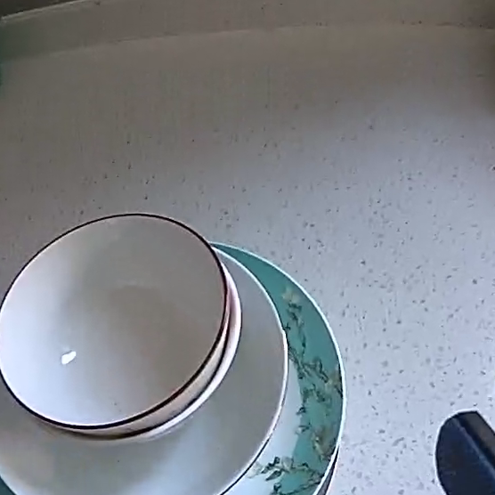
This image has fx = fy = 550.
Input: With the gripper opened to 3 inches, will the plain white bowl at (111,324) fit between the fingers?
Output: no
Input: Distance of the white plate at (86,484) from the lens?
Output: 8.8 inches
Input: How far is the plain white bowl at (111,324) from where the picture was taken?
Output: 10.3 inches
